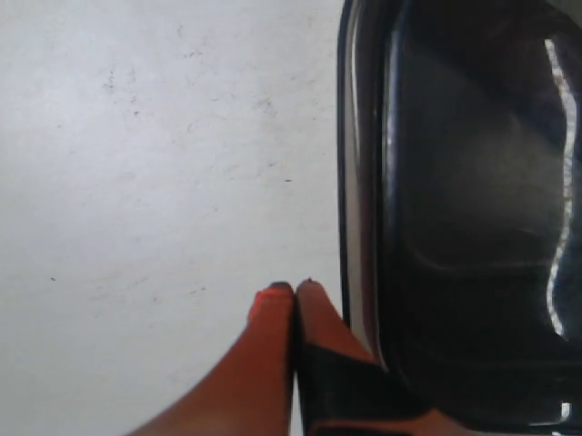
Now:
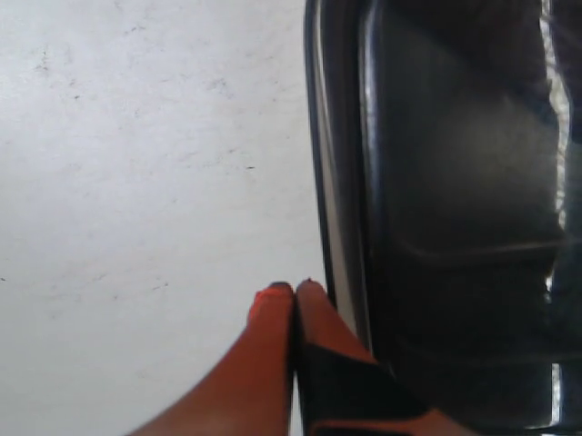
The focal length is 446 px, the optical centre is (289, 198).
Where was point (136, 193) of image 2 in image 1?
[183, 201]
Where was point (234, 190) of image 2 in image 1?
[272, 201]
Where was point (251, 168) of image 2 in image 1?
[288, 181]
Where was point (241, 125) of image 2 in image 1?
[282, 142]
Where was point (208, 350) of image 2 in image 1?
hidden
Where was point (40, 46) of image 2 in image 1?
[108, 67]
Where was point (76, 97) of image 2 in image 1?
[136, 113]
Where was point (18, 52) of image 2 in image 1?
[89, 71]
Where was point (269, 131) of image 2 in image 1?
[307, 147]
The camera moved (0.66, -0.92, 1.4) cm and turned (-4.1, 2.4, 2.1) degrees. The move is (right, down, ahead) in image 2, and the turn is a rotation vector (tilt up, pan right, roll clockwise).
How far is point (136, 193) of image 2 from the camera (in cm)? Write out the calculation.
Match in image 1: (183, 201)
Lens distortion: small
Without the rotation = (183, 201) rotated by (4.1, -2.4, -2.1) degrees = (162, 173)
Parallax in x = 162 - 136 = 26 px
Pixels from centre = 162 - 289 = -127 px
Depth = (focal length · move right - pixels from centre · move ahead) / parallax = (446 · 0.66 - (-127) · 1.4) / 26 = (294.36 - (-177.8)) / 26 = 472.16 / 26 = 18.2 cm
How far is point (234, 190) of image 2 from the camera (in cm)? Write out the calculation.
Match in image 1: (272, 201)
Lens distortion: small
Without the rotation = (272, 201) rotated by (4.1, -2.4, -2.1) degrees = (253, 170)
Parallax in y = 170 - 190 = -20 px
Pixels from centre = 170 - 198 = -28 px
Depth = (focal length · move down - pixels from centre · move ahead) / parallax = (446 · (-0.92) - (-28) · 1.4) / (-20) = (-410.32 - (-39.2)) / (-20) = -371.12 / (-20) = 18.6 cm
